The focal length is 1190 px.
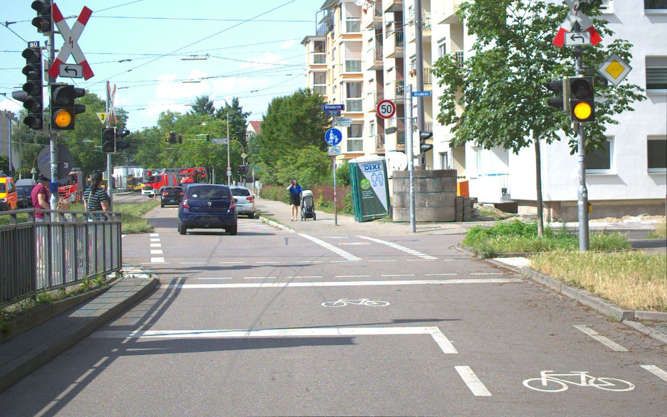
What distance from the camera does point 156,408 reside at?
25.6 ft

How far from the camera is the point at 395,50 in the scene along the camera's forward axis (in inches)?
2972

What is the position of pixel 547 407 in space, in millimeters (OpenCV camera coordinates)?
(1439, 1347, 7933)

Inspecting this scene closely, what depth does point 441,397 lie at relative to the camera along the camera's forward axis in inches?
327

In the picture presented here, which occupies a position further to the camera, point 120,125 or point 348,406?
point 120,125

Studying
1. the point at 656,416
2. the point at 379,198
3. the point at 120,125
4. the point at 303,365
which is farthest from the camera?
the point at 379,198

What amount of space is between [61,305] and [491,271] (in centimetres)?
844

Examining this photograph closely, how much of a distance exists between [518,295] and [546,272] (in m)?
2.17

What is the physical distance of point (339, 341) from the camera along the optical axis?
10.9 m

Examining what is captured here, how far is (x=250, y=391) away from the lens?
28.1 ft

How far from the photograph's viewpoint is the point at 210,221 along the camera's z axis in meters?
34.4

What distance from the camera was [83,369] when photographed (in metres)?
9.65

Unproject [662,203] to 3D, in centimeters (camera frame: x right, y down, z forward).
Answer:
(1159, -2, 4168)

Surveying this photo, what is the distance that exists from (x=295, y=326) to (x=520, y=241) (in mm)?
11124

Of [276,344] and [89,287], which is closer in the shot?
[276,344]

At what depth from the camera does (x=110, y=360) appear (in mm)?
9935

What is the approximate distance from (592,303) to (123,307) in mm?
5456

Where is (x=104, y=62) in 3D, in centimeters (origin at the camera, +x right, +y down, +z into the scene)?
(-380, -236, 1989)

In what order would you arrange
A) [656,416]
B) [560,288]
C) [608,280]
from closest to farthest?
[656,416] → [608,280] → [560,288]

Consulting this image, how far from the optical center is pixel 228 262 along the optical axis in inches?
868

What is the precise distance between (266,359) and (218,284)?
23.2ft

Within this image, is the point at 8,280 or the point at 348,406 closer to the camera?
the point at 348,406

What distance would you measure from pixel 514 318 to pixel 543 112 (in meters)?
11.6
